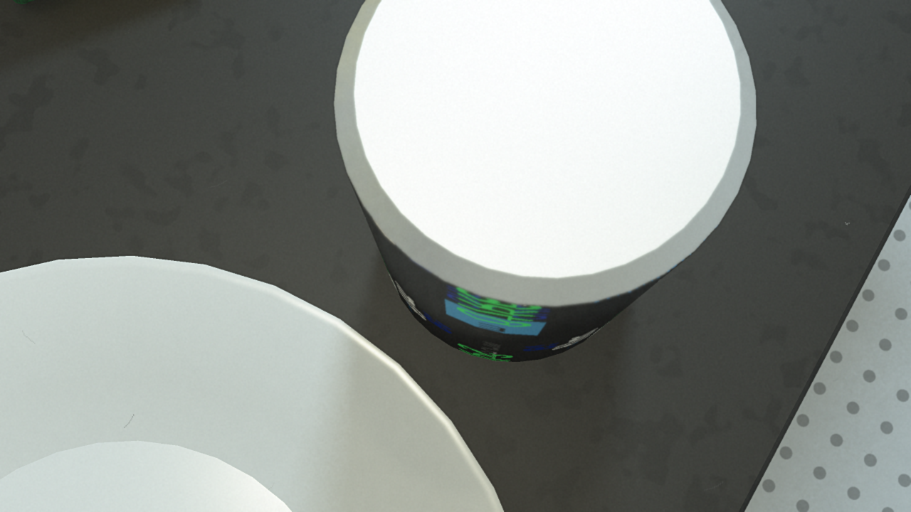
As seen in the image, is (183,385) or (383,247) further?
(183,385)

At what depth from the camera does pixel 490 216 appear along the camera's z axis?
14.6 cm

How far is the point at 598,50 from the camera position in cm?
15.2

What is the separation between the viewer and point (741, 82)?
15.1cm

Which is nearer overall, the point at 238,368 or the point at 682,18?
the point at 682,18

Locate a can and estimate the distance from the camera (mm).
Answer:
(540, 156), 148 mm

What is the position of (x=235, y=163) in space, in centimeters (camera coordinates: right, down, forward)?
(-6.6, -2.8, 26.3)

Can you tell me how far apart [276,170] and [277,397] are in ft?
0.227

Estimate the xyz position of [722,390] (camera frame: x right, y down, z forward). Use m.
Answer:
(0.075, 0.038, 0.248)

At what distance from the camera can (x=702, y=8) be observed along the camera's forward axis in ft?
0.503

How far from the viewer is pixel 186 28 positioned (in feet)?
0.894

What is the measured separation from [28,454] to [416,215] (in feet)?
0.519

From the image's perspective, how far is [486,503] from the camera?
0.220m

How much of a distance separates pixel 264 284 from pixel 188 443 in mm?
51

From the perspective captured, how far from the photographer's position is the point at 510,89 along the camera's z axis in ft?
0.493

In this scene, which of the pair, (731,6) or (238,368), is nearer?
(238,368)

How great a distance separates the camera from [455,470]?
0.730ft

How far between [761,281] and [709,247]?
0.69 inches
